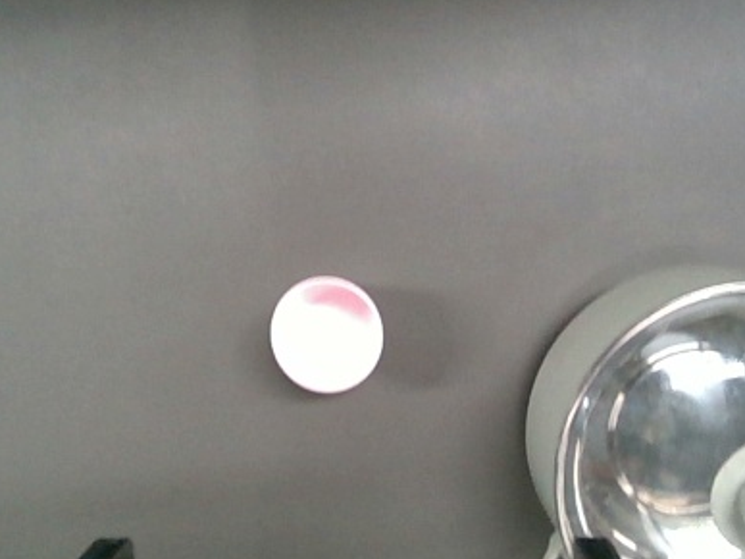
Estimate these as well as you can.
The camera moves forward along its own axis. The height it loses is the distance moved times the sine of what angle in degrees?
Roughly 86°.
